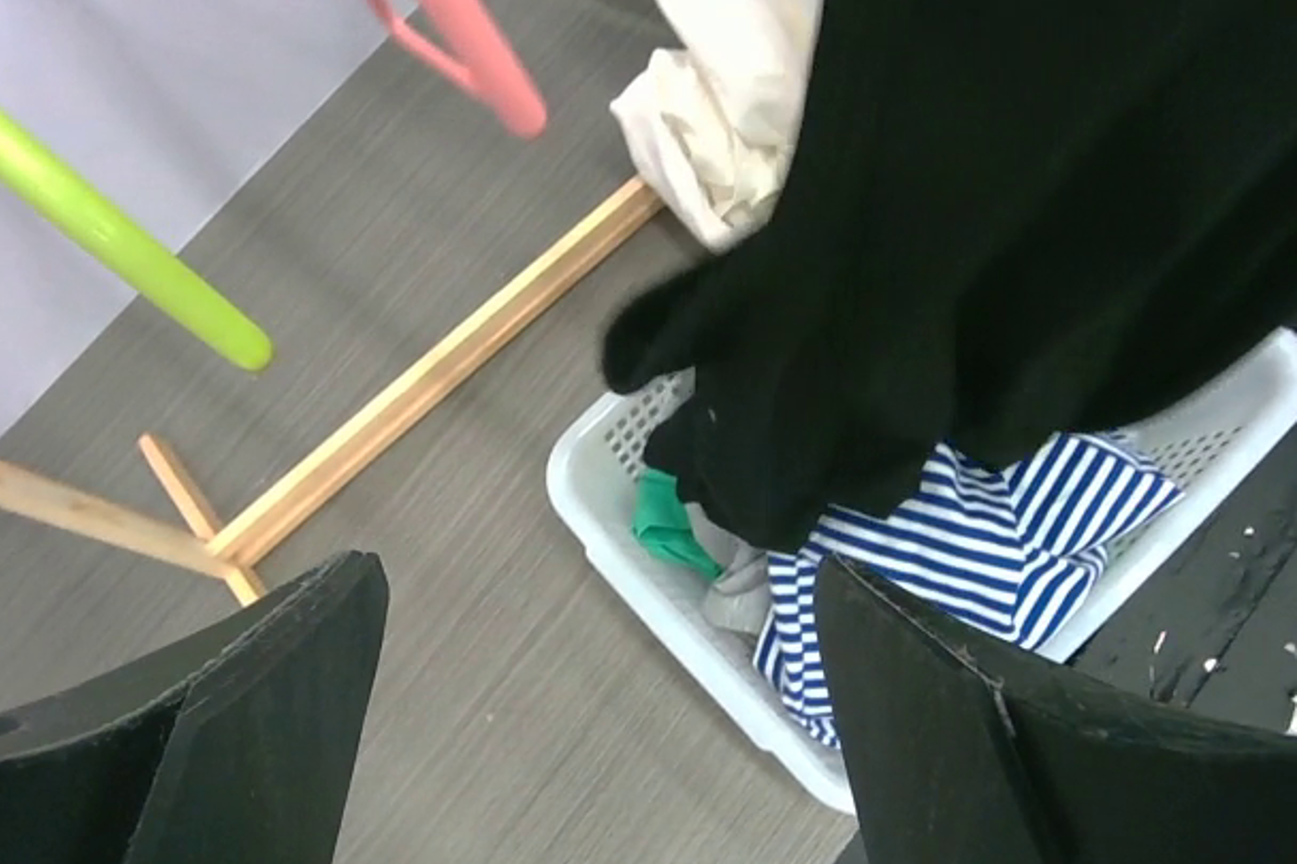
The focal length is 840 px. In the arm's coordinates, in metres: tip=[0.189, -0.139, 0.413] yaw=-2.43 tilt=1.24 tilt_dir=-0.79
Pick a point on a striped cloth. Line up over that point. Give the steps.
Striped cloth: pixel (1001, 547)
Going straight down, the gripper lands at: (718, 703)
Error right in the picture ≈ 0.131 m
Error up in the picture ≈ 0.057 m
Picture right, in the arm's axes = (cos(yaw), sin(yaw)) = (cos(-2.43), sin(-2.43)) = (-0.757, -0.653)
Picture up, in the arm's axes = (-sin(yaw), cos(yaw)) = (0.653, -0.757)
Move = error right × picture right + error up × picture up = 0.131 × (-0.757, -0.653) + 0.057 × (0.653, -0.757) = (-0.062, -0.129) m
Goal = tip + move = (0.189, -0.139) + (-0.062, -0.129) = (0.127, -0.268) m
Distance to move = √((-0.062)² + (-0.129)²) = 0.143 m
Lined up before the move (within 0.02 m)? 0.143 ≥ 0.02, so no
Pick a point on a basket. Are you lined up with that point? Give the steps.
Basket: pixel (1208, 440)
Going straight down, the gripper lands at: (718, 703)
Error right in the picture ≈ 0.262 m
Error up in the picture ≈ 0.126 m
Picture right, in the arm's axes = (cos(yaw), sin(yaw)) = (cos(-2.43), sin(-2.43)) = (-0.757, -0.653)
Picture up, in the arm's axes = (-sin(yaw), cos(yaw)) = (0.653, -0.757)
Move = error right × picture right + error up × picture up = 0.262 × (-0.757, -0.653) + 0.126 × (0.653, -0.757) = (-0.116, -0.266) m
Goal = tip + move = (0.189, -0.139) + (-0.116, -0.266) = (0.073, -0.405) m
Distance to move = √((-0.116)² + (-0.266)²) = 0.290 m
Lined up (within 0.02 m)? 0.290 ≥ 0.02, so no
